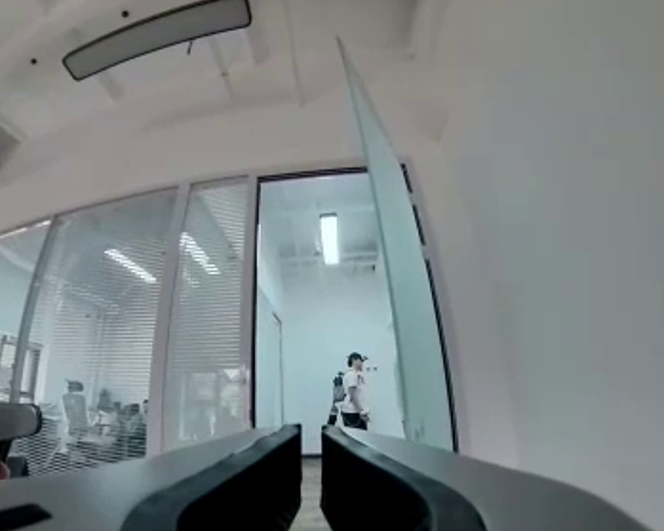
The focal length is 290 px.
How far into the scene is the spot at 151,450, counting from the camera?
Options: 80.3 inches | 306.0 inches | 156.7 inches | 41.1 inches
41.1 inches
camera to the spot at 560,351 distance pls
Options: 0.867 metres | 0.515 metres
0.867 metres
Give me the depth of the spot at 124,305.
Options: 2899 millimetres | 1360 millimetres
1360 millimetres
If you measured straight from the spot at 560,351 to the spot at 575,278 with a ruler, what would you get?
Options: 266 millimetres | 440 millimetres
266 millimetres
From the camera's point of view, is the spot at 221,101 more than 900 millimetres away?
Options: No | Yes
Yes
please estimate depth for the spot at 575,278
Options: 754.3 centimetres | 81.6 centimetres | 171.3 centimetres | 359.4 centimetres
81.6 centimetres
